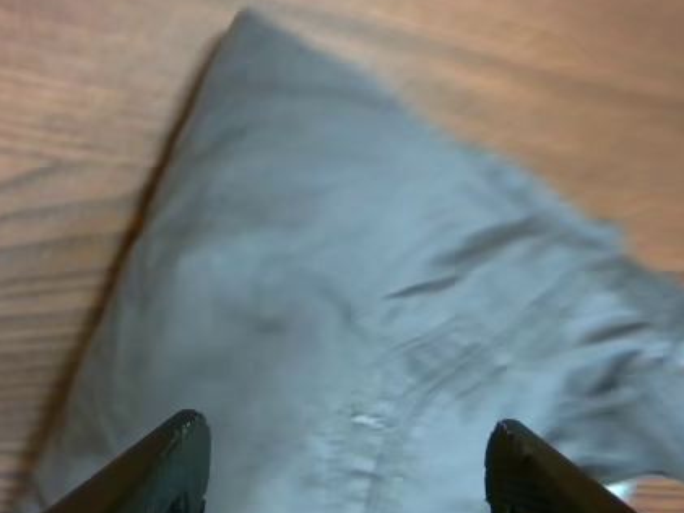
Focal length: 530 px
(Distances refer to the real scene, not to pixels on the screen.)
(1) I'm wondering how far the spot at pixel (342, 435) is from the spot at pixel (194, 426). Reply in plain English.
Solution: My estimate is 7.5 inches.
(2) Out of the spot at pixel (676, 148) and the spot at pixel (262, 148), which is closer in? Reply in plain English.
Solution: I'd say the spot at pixel (262, 148).
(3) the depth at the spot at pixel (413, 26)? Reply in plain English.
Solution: Looks like 10.3 inches.
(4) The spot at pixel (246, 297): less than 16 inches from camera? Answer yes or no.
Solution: yes
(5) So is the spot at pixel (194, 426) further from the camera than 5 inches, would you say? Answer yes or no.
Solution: no
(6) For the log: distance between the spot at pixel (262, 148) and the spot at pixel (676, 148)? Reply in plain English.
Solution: Best guess: 10.0 inches.
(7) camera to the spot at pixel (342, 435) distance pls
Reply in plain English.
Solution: 10.5 inches.
